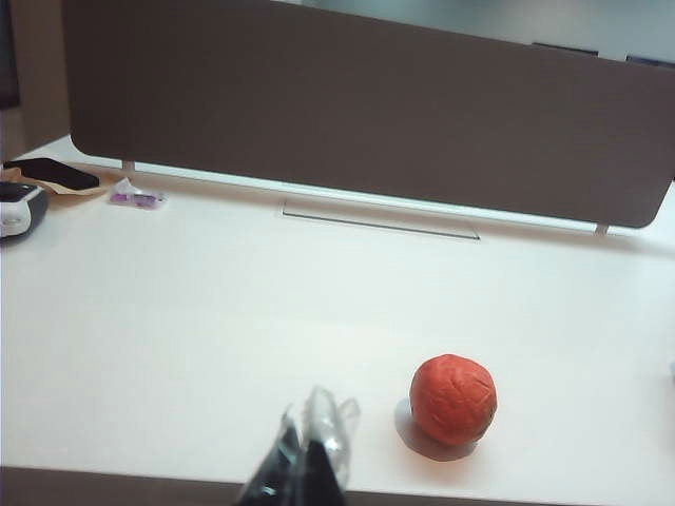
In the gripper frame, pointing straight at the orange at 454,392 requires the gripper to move down.
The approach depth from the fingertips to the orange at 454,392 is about 221 millimetres.
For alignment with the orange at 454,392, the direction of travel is right.
